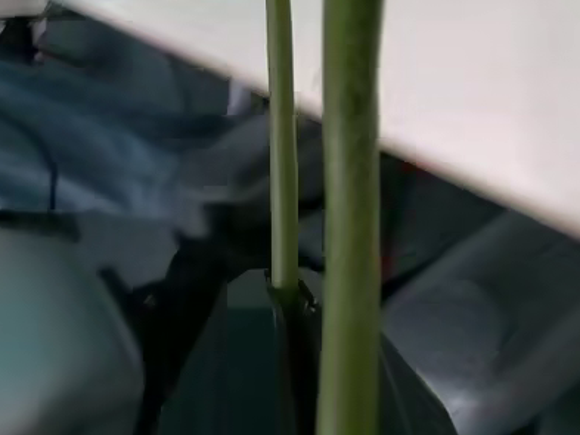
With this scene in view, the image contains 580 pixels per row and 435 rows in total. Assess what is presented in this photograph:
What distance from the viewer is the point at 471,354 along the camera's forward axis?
0.30 meters

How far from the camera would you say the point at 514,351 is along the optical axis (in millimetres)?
301

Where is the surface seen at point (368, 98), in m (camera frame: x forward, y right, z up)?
(0.056, 0.007, 0.011)

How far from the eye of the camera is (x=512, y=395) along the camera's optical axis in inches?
11.59

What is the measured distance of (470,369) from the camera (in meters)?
0.30

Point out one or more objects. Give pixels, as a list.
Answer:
- wire [346, 249]

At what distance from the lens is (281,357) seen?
70 millimetres

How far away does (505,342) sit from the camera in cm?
30.2

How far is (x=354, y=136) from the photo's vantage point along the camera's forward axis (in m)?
0.06

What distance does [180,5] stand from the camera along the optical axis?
26.3cm
